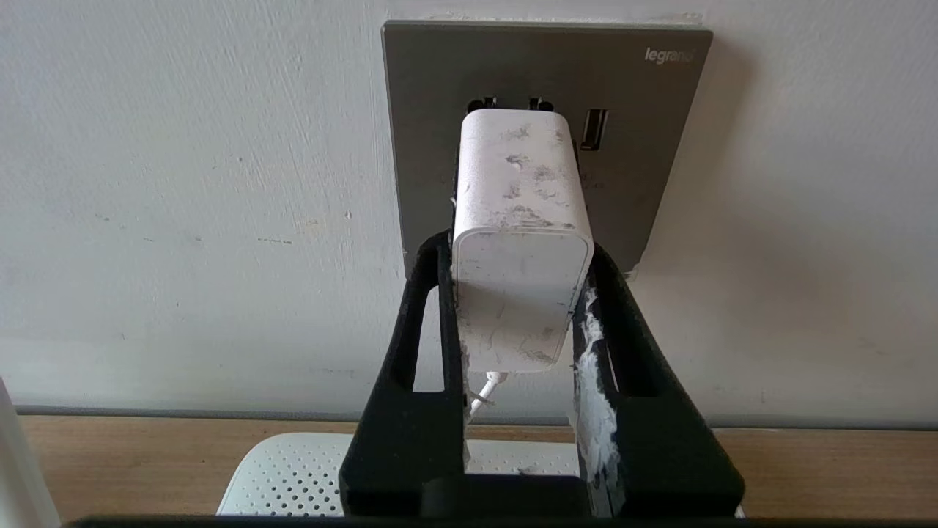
**Question:** Hey, how wide's the small white cube-shaped adapter at (522, 237)? (in m) Digits only.
**Answer:** 0.030

**Question:** Which is at a greater distance from the camera, the small white cube-shaped adapter at (522, 237) or the socket plate at (588, 67)?
**Answer:** socket plate

